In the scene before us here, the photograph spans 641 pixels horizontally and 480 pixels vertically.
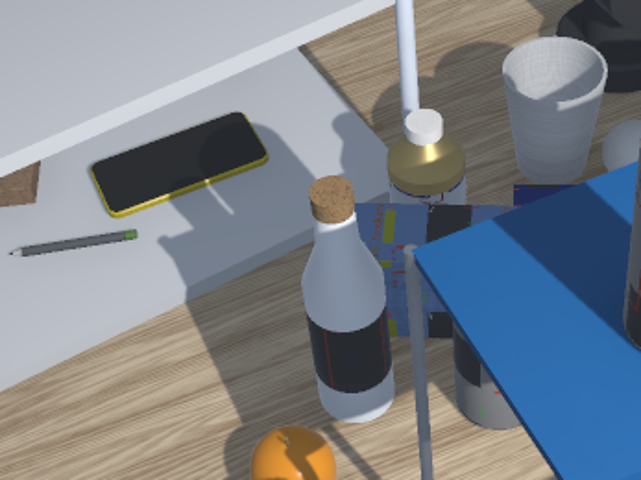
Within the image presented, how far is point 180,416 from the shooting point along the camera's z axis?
109.4 cm

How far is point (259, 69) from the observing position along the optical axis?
4.409 feet

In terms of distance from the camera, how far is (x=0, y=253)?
3.967 feet

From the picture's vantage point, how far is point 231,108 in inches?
51.55

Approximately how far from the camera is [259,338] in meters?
1.139

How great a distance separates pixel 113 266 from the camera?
1.186 m

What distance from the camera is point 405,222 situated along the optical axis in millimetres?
1081

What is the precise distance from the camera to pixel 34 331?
1145mm
